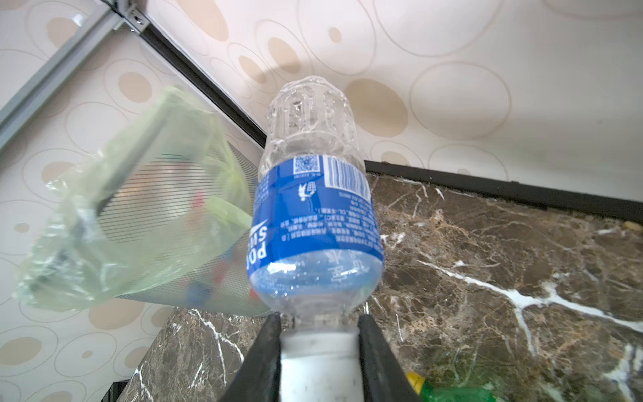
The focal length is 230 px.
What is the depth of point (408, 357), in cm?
24.8
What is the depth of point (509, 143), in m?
0.26
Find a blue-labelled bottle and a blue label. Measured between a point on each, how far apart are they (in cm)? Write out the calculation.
Blue-labelled bottle: at (315, 252), depth: about 7.9 cm
Blue label: at (313, 204), depth: about 8.9 cm
Gap in the image plane: about 1.6 cm
Depth gap = 8.9 - 7.9 = 1.0 cm
Total distance = sqrt(gap in the image plane^2 + depth gap^2) = sqrt(1.6^2 + 1.0^2) = 1.9 cm
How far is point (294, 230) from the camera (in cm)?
8.4
